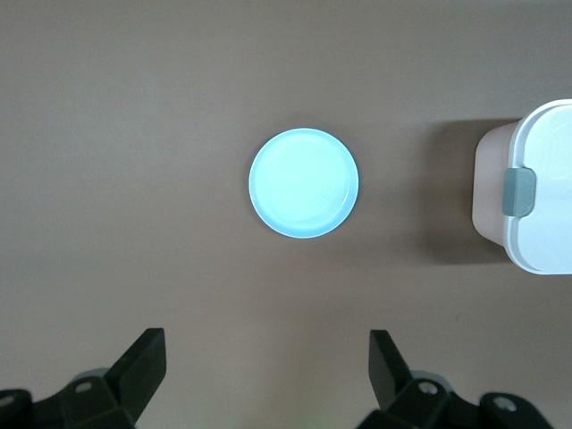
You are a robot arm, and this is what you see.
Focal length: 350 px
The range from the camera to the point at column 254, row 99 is 58 cm.
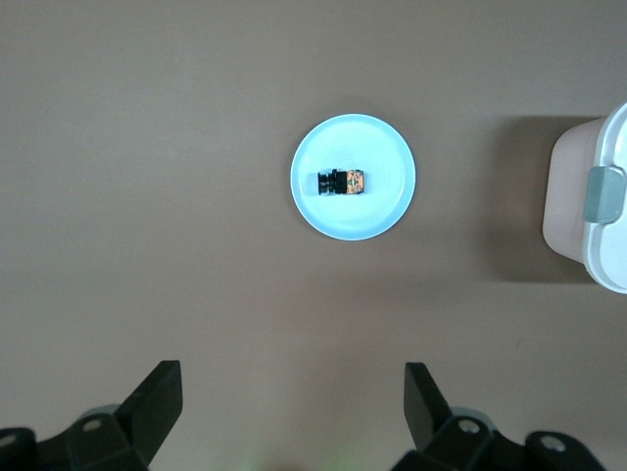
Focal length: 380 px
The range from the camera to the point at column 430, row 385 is 13 cm.
